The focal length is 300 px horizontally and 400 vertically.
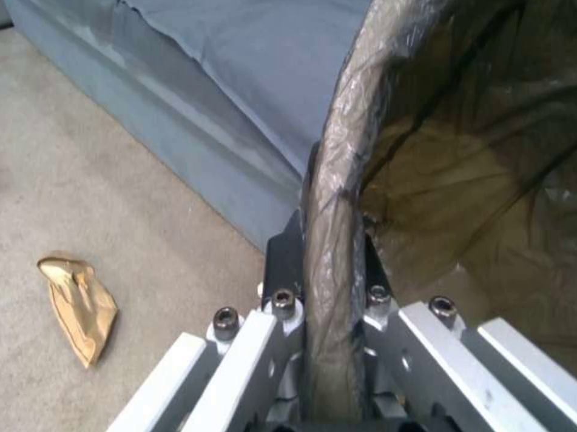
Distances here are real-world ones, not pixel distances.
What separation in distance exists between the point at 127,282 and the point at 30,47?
908 millimetres

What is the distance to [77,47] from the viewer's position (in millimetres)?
760

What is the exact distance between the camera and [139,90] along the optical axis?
0.648m

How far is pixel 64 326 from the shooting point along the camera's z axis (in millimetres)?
456

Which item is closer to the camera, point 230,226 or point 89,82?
point 230,226

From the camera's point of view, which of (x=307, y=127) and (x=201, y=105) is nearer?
(x=307, y=127)

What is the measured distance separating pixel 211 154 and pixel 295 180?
0.237m

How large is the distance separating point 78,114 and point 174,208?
416 mm

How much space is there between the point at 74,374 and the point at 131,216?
26.3 centimetres

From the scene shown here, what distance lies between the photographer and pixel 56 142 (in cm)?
74.0

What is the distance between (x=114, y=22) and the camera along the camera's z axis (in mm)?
555

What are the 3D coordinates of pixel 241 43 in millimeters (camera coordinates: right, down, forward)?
(-73, -198, 456)

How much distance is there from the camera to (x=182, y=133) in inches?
23.94

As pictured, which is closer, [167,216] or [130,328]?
[130,328]

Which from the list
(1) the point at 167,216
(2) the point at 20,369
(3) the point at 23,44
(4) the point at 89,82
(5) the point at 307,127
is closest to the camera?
(5) the point at 307,127

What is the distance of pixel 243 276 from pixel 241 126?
0.790 feet

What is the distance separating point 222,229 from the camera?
2.120ft

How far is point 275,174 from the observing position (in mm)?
430

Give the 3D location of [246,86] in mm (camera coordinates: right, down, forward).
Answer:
(-59, -134, 414)

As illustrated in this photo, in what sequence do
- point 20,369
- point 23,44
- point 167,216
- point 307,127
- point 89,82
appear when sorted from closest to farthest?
point 307,127, point 20,369, point 167,216, point 89,82, point 23,44

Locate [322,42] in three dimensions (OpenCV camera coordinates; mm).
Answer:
(57, -218, 497)

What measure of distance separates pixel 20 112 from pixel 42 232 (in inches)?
15.44

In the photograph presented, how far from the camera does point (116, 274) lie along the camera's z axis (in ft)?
1.827
